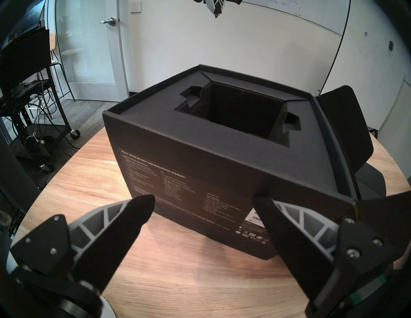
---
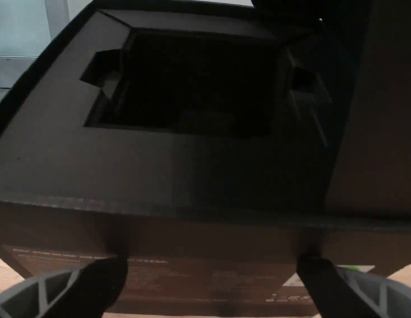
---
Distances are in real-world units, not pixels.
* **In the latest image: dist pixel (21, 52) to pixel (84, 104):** 237.0 centimetres
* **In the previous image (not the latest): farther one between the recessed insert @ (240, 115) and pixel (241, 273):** The recessed insert @ (240, 115)
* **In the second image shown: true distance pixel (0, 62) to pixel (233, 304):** 254.7 centimetres
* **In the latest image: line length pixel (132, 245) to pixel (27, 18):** 233.1 centimetres
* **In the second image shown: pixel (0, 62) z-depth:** 195.8 centimetres
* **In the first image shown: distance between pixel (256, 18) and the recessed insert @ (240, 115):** 173.6 centimetres
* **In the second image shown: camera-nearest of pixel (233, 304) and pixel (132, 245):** Pixel (132, 245)
